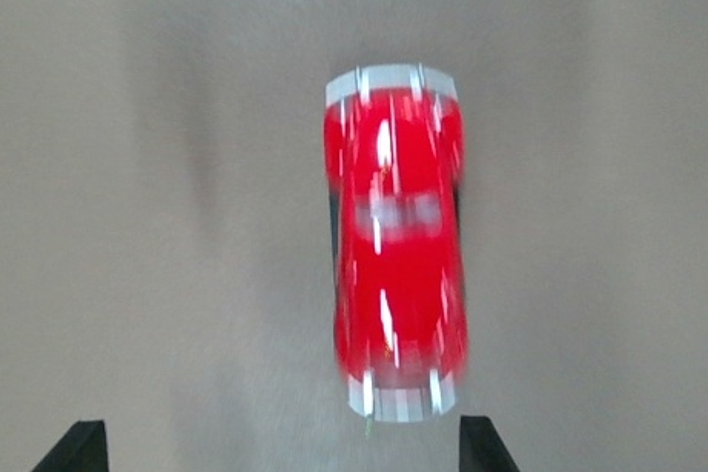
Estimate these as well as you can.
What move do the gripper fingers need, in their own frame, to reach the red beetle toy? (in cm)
Right: 3.0 cm / up: 5.1 cm / forward: 0.7 cm
